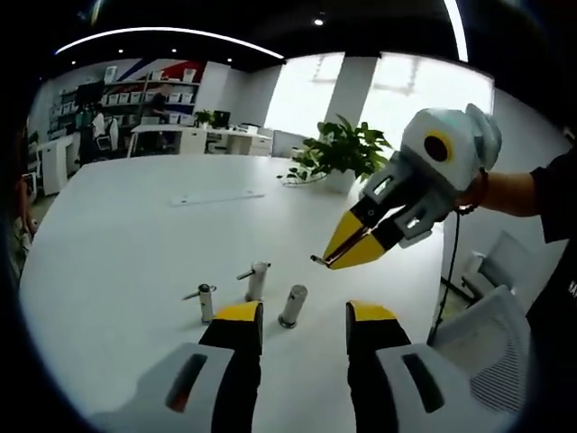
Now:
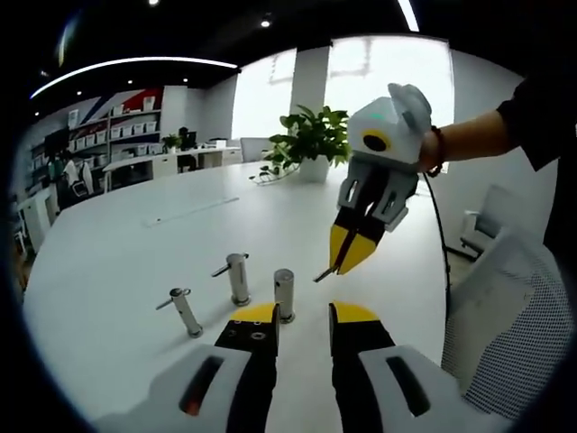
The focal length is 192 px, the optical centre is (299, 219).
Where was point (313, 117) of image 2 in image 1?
[349, 130]
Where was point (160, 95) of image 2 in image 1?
[202, 69]
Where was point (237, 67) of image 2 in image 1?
[283, 58]
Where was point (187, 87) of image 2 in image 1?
[230, 68]
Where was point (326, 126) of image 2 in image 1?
[361, 142]
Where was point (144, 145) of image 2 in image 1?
[176, 114]
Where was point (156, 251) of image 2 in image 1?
[178, 233]
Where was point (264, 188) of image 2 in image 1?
[290, 190]
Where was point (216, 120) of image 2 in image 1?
[252, 106]
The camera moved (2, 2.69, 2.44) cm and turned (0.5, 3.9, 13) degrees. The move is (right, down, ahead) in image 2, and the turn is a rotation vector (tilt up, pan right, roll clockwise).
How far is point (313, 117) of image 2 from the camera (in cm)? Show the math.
In image 1: (349, 130)
Lens distortion: too large to triangulate
Depth ≈ 76.6 cm
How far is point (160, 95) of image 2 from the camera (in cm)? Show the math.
In image 1: (202, 69)
Lens distortion: too large to triangulate
Depth ≈ 316.7 cm
